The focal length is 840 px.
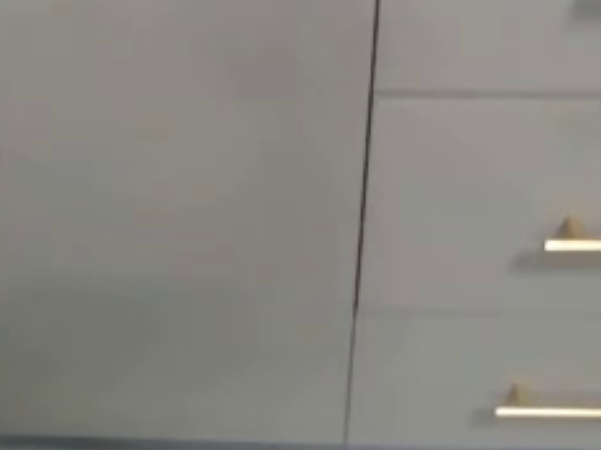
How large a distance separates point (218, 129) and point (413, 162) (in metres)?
0.146

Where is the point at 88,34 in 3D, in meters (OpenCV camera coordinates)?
(-0.139, -0.126, 0.534)

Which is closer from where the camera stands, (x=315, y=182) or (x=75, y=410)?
(x=315, y=182)

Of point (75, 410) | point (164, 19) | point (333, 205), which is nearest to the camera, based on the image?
point (164, 19)

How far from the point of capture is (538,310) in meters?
0.757

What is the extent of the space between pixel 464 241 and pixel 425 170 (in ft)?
0.301

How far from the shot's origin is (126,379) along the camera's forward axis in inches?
34.17

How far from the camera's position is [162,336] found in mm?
800

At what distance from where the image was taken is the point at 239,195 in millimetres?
649

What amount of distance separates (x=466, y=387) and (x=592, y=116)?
1.193ft

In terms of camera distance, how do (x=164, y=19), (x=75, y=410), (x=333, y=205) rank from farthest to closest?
1. (x=75, y=410)
2. (x=333, y=205)
3. (x=164, y=19)

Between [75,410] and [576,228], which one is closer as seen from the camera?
[576,228]

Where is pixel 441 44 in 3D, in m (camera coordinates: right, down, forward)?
(0.093, -0.119, 0.542)

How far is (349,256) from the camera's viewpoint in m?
0.704

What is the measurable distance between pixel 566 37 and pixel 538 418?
468mm

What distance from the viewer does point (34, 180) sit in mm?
640

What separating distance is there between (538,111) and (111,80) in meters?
0.297

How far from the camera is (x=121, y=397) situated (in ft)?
2.929

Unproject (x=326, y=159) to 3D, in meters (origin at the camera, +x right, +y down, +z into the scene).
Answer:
(0.020, -0.049, 0.620)

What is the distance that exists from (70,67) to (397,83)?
22.4 cm

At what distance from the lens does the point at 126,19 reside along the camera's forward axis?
1.724ft

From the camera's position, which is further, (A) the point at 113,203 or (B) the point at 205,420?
(B) the point at 205,420

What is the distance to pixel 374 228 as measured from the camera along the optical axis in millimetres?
676
